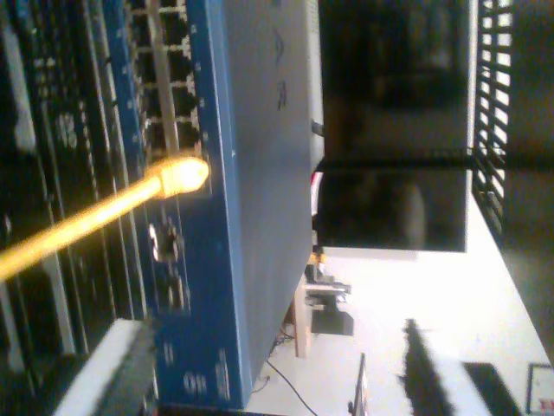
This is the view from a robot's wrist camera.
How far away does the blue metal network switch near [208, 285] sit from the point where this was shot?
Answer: ~23.1 centimetres
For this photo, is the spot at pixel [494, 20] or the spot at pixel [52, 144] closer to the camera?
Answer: The spot at pixel [52, 144]
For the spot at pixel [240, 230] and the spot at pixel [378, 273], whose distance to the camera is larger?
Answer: The spot at pixel [378, 273]
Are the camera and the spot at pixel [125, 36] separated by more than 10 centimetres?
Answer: Yes
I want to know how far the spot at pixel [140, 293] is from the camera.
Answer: ~23.8 centimetres
